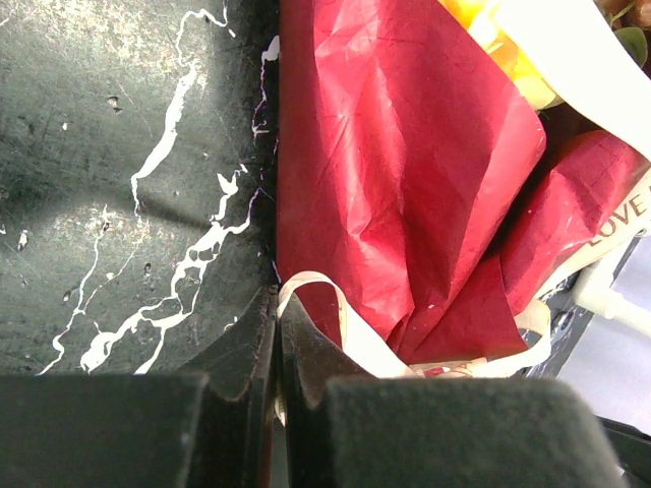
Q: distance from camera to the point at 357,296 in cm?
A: About 19.1 cm.
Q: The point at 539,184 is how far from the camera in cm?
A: About 20.4 cm.
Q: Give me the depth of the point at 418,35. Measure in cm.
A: About 16.0 cm.
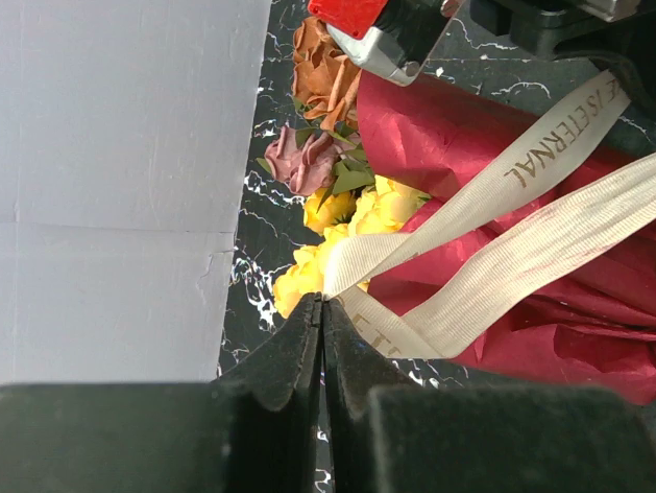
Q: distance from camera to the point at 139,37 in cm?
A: About 43.7 cm.
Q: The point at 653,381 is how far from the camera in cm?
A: About 18.0 cm.
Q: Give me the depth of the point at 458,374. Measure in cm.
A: About 31.8 cm.
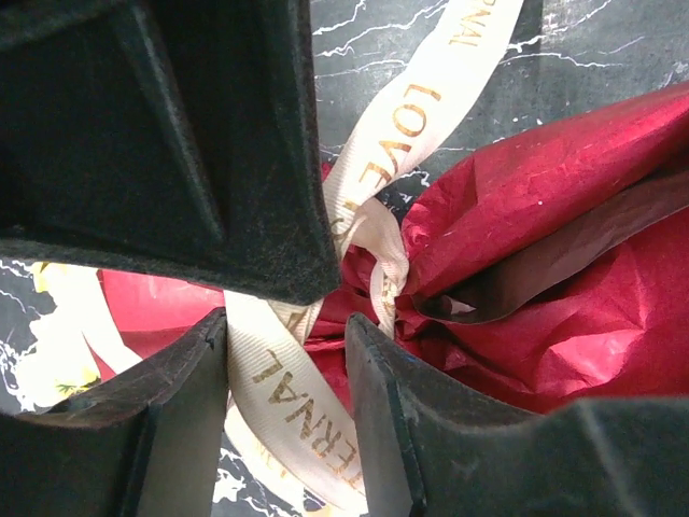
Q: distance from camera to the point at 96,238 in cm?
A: About 7.4 cm.
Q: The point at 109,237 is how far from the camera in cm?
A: About 7.6 cm.
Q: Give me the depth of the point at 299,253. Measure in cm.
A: About 10.6 cm.
